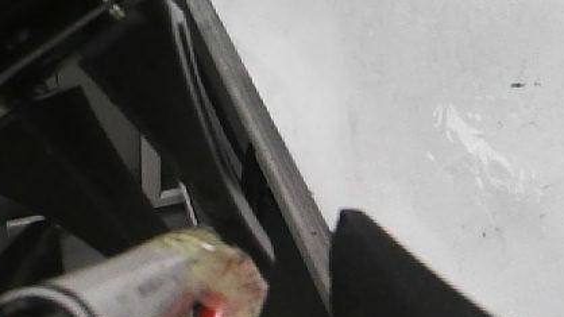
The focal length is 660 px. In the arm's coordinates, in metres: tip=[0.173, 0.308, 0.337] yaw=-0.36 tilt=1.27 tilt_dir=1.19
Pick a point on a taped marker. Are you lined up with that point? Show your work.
Taped marker: at (141, 293)
Spot straight below the gripper: (203, 262)
Error right in the picture ≈ -0.010 m
Error up in the picture ≈ -0.022 m
Picture right, in the arm's axes = (cos(yaw), sin(yaw)) = (cos(-0.36), sin(-0.36)) = (0.936, -0.352)
Picture up, in the arm's axes = (-sin(yaw), cos(yaw)) = (0.352, 0.936)
Move = error right × picture right + error up × picture up = -0.010 × (0.936, -0.352) + (-0.022) × (0.352, 0.936) = (-0.017, -0.017) m
Target = tip + move = (0.173, 0.308) + (-0.017, -0.017) = (0.156, 0.291) m
Length of the move = √((-0.017)² + (-0.017)²) = 0.024 m
Lined up (within 0.02 m)? 0.024 ≥ 0.02, so no
